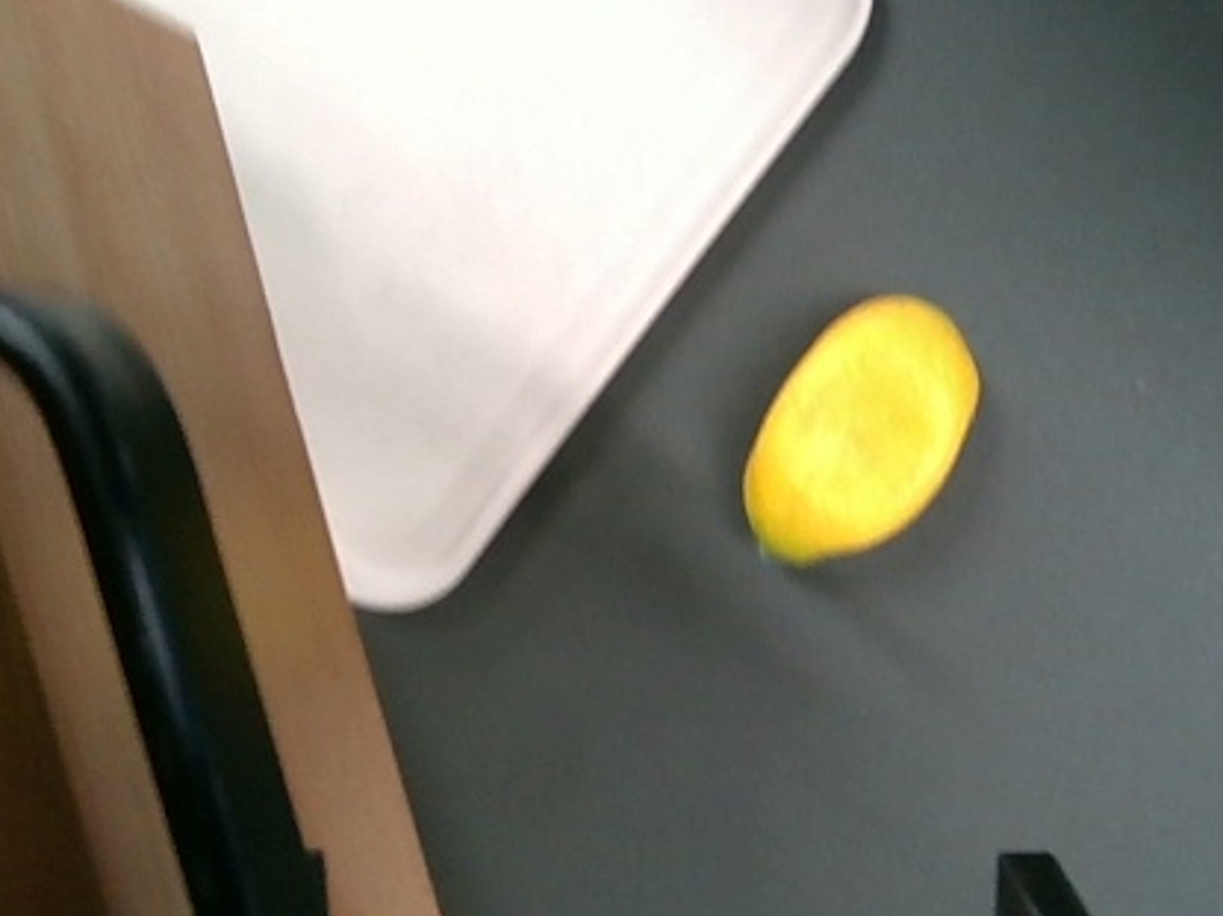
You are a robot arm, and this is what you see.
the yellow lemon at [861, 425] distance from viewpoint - 32.3 centimeters
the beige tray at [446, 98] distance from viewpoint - 36.4 centimeters
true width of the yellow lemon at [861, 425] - 5.5 centimeters
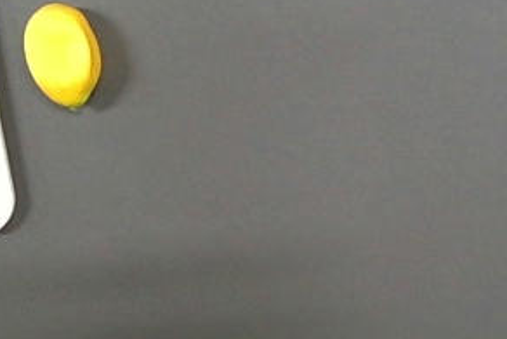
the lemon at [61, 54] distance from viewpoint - 54.1 centimeters
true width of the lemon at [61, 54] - 6.0 centimeters
